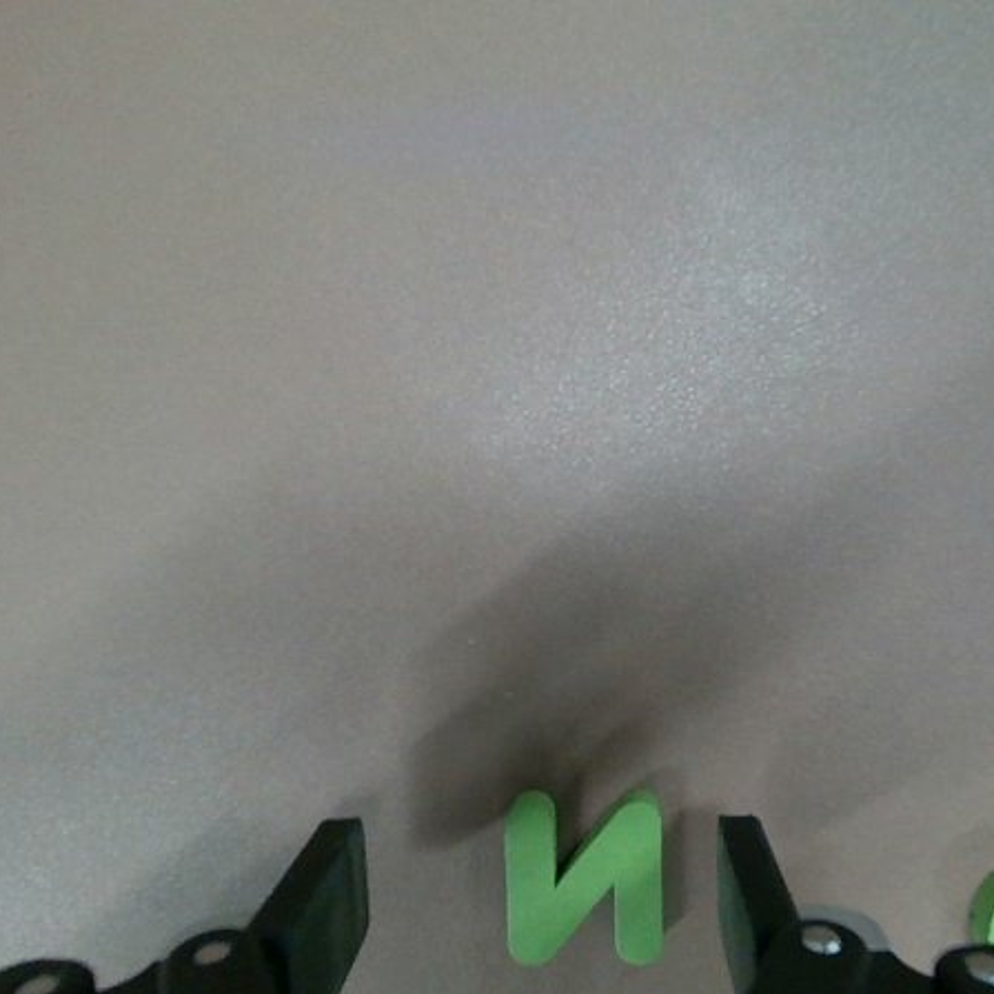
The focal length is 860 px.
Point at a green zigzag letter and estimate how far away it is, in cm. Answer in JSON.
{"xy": [620, 859], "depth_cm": 16.1}
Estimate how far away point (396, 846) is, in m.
0.17
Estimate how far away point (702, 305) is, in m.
0.16
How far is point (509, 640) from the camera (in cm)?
16.5
